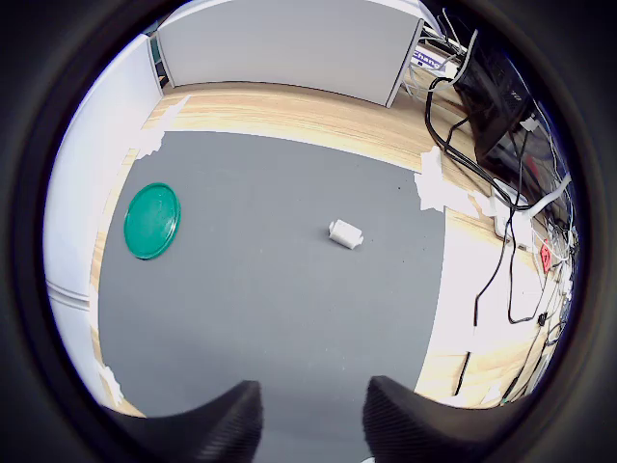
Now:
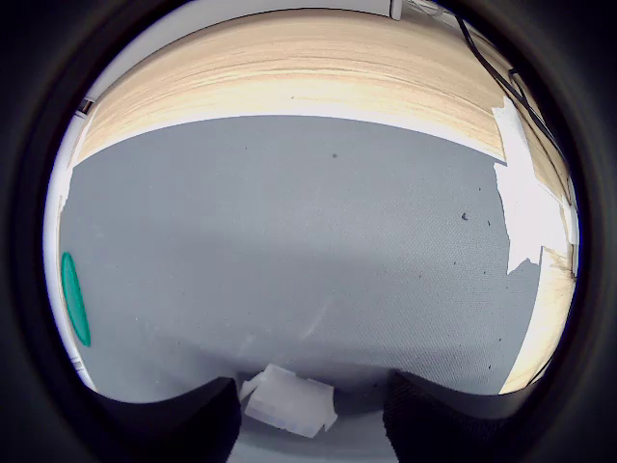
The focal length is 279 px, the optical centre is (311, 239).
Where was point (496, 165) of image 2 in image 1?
[415, 173]
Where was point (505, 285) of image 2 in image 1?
[420, 214]
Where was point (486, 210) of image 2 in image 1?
[408, 187]
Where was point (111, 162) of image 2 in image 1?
[241, 143]
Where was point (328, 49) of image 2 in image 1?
[355, 126]
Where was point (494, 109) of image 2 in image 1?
[422, 153]
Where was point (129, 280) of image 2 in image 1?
[261, 197]
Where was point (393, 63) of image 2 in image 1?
[379, 135]
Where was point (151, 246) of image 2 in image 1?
[282, 184]
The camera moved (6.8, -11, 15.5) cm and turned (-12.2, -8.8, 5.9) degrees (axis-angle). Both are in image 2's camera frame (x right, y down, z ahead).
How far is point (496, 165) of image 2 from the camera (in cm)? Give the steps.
Match in image 1: (415, 173)
Lens distortion: too large to triangulate
Estimated depth ≈ 7.7 cm
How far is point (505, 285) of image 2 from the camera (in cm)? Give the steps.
Match in image 1: (420, 214)
Lens distortion: too large to triangulate
Estimated depth ≈ 7.4 cm
